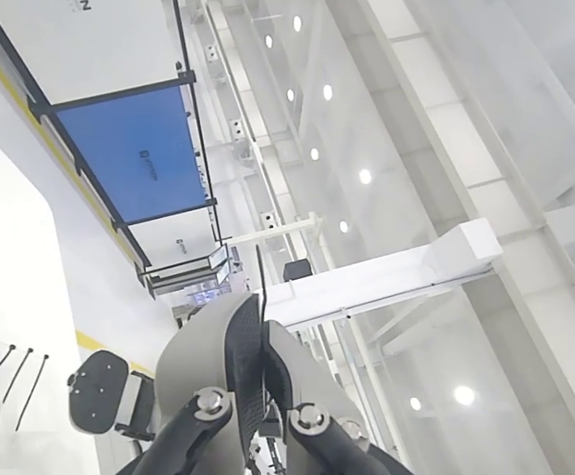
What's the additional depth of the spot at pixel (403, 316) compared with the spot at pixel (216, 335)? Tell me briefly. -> It's 4.24m farther away.
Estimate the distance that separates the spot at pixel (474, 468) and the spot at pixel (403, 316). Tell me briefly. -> Close to 1.72m.
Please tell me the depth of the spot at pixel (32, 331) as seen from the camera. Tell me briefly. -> Maybe 0.48m.
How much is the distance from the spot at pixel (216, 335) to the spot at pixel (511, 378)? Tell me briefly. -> About 3.71m, straight-line.
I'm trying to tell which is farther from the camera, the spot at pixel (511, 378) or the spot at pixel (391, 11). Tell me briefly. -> The spot at pixel (391, 11) is deeper.
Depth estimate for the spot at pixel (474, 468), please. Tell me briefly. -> 3.40m.
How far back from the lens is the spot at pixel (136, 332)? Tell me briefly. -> It's 3.27m away.
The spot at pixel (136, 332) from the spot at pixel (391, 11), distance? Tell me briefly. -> 3.78m or so.
